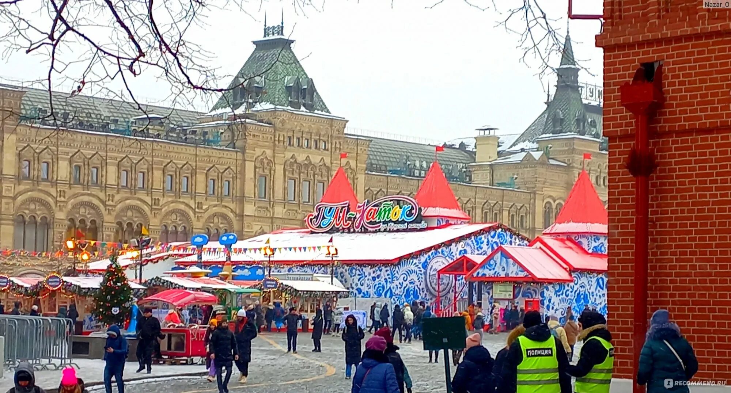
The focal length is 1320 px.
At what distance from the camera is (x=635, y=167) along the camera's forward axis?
34.1 feet

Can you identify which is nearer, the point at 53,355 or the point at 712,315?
the point at 712,315

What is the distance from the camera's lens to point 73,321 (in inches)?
1441

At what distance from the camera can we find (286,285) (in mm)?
45531

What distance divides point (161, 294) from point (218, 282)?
26.1 ft

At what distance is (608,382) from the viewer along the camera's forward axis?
31.2 feet

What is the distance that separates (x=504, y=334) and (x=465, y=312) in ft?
18.6

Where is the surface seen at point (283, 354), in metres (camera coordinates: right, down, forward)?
(-1.99, 3.82, 31.84)

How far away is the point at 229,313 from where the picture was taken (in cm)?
3944

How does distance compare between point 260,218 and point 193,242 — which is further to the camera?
point 260,218

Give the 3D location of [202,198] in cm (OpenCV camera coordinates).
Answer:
(-912, 13, 7400)

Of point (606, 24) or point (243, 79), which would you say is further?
point (606, 24)

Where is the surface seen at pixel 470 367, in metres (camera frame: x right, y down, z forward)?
(0.85, 1.38, 10.68)

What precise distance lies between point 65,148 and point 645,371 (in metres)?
61.6

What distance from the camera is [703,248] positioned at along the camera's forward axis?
1021cm

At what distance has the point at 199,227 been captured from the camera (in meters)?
73.6

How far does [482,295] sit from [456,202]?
9057mm

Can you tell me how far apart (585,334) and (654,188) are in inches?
60.1

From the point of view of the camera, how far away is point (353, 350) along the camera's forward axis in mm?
22734

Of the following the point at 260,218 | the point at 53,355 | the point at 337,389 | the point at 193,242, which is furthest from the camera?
the point at 260,218

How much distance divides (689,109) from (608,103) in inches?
28.8

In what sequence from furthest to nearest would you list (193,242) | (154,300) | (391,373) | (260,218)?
(260,218)
(193,242)
(154,300)
(391,373)

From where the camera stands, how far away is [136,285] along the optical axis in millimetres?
41719
